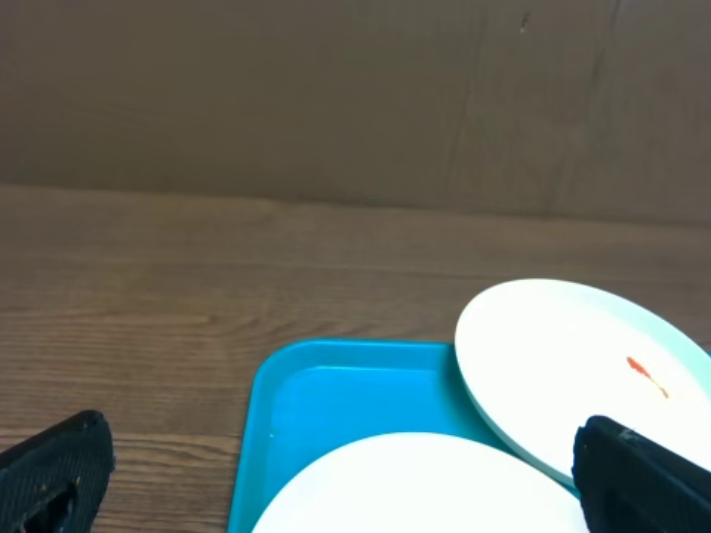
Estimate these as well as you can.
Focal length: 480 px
For this image, determine the depth of the white plates seen at (416, 489).
1: 17.4 cm
2: 39.1 cm
3: 26.1 cm
Answer:
3: 26.1 cm
the tray seen at (311, 400) or the spot at (560, 58) nearer to camera
1: the spot at (560, 58)
2: the tray seen at (311, 400)
Answer:
2: the tray seen at (311, 400)
How far is the spot at (76, 299) from where the picture was taken?
1: 57.7 cm
2: 39.4 cm
3: 26.9 cm
4: 18.3 cm
Answer:
2: 39.4 cm
Please report the distance between the lens and the spot at (699, 94).
1: 56.8 cm
2: 22.9 cm
3: 36.1 cm
4: 14.5 cm
Answer:
1: 56.8 cm
From the camera, how far is the spot at (559, 253)?
1: 80.5 cm
2: 54.9 cm
Answer:
2: 54.9 cm
Which one is less deep in the scene, the spot at (28, 162) or the spot at (264, 470)?
1: the spot at (28, 162)
2: the spot at (264, 470)
Answer:
2: the spot at (264, 470)
Quick one: depth of the spot at (125, 52)?
1: 160.4 cm
2: 277.6 cm
3: 53.5 cm
4: 92.6 cm
Answer:
3: 53.5 cm
